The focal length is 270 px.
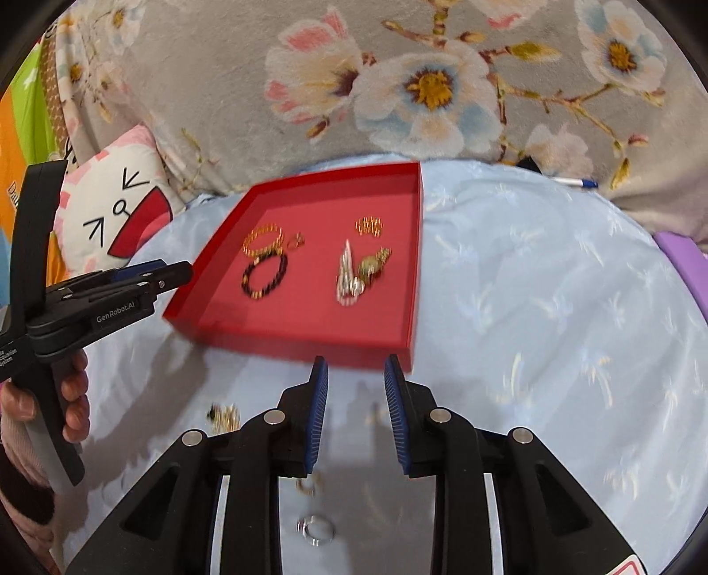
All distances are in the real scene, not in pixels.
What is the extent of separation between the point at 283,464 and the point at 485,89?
1.437 feet

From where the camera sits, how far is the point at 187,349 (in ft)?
0.839

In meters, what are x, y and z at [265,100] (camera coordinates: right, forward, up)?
(-0.154, 0.356, 0.333)

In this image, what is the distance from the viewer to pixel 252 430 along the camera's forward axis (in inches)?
2.75

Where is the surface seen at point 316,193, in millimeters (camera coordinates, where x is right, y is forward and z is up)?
(-55, 360, 146)

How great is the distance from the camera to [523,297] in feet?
0.724

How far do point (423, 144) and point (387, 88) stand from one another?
0.111m

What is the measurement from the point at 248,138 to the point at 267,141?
4.2cm

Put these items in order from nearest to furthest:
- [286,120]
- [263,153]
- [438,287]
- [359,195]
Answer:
1. [438,287]
2. [359,195]
3. [286,120]
4. [263,153]

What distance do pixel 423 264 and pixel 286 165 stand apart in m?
0.369

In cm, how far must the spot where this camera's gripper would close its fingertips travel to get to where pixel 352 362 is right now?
6.9

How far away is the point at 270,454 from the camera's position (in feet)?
0.206

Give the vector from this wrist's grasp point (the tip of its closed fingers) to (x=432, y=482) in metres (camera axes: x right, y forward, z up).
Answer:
(0.047, 0.010, -0.080)

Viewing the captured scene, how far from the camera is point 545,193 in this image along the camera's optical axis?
275 millimetres

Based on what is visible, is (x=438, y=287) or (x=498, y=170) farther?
(x=498, y=170)

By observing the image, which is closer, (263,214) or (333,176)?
(333,176)

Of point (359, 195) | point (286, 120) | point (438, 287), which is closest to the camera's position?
point (438, 287)

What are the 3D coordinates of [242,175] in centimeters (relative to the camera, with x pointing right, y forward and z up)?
(-24.4, 51.0, 26.1)

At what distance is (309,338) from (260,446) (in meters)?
0.117

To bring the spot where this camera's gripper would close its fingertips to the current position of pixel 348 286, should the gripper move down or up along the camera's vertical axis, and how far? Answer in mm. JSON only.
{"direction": "up", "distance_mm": 46}

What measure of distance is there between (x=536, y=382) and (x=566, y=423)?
0.042 meters

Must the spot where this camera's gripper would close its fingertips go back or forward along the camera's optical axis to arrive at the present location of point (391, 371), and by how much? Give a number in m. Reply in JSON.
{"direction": "back", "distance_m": 0.024}

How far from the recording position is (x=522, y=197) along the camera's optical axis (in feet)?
0.922

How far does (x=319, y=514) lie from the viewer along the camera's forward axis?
0.441 ft

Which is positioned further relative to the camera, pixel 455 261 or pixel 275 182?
pixel 275 182

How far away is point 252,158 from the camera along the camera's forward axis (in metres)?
0.471

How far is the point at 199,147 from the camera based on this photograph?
451 millimetres
